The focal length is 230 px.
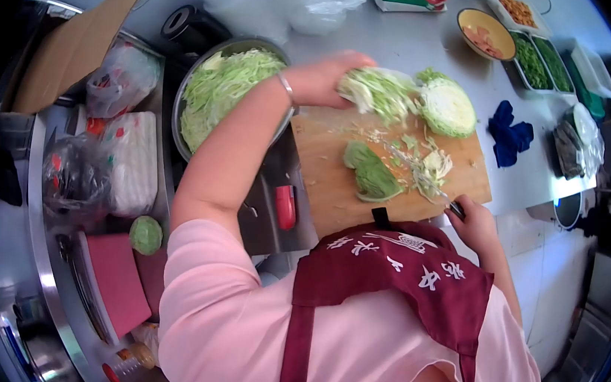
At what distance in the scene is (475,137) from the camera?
476 mm

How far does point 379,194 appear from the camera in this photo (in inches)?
18.84

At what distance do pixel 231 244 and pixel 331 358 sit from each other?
157 millimetres

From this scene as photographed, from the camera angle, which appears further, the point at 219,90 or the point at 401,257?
the point at 219,90

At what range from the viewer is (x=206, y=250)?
21.1 centimetres

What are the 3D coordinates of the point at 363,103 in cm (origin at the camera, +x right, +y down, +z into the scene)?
(7.2, -11.0, 26.7)

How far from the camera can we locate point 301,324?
6.70 inches

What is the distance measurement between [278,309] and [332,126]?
47.2 centimetres

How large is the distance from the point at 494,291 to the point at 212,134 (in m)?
0.409

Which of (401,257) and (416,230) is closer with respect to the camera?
(401,257)

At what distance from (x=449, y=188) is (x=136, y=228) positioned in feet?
2.667

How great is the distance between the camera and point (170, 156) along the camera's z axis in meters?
0.600

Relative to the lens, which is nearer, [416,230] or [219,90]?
[416,230]

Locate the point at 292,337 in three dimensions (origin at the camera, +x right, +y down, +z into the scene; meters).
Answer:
(-0.011, 0.118, 0.159)

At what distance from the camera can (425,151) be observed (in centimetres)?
50.7

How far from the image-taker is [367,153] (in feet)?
1.508

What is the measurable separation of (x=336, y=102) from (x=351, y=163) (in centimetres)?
20.6

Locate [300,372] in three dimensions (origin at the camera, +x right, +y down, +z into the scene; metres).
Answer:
(-0.005, 0.134, 0.132)

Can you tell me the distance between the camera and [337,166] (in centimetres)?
55.9

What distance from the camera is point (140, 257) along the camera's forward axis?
0.610 m

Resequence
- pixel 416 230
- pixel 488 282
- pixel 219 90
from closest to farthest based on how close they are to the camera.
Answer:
pixel 488 282, pixel 416 230, pixel 219 90

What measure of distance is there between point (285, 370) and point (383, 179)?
0.399 metres

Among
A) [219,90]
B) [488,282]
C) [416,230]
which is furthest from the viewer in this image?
[219,90]
